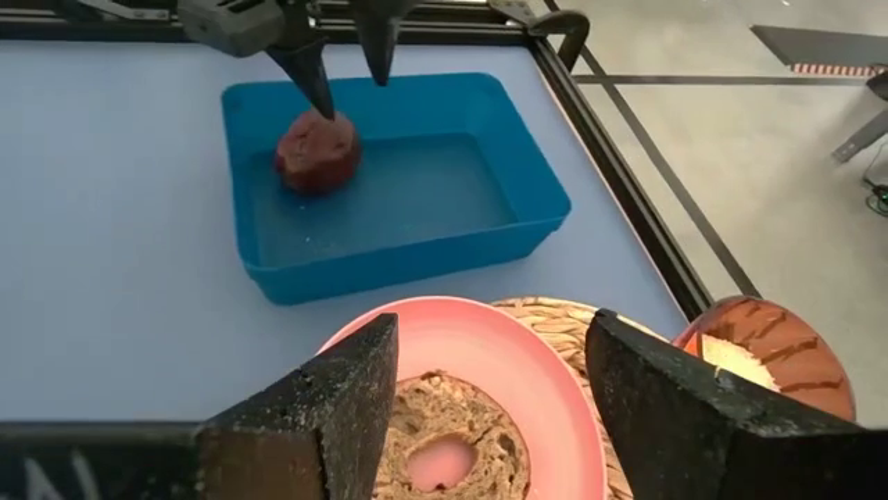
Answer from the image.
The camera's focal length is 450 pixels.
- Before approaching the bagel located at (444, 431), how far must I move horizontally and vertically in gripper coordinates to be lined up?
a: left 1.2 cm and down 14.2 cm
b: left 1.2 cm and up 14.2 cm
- a
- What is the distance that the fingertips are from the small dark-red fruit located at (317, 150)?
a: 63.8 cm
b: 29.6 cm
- b
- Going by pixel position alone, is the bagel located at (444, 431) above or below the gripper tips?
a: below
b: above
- a
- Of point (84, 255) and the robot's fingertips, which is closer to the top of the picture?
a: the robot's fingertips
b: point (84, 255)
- b
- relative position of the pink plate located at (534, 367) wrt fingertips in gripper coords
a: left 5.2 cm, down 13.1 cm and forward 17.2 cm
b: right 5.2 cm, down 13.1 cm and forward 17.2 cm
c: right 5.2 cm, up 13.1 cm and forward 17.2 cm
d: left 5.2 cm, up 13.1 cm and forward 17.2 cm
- b
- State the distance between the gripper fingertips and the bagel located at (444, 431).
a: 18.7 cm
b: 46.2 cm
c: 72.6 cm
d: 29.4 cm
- a
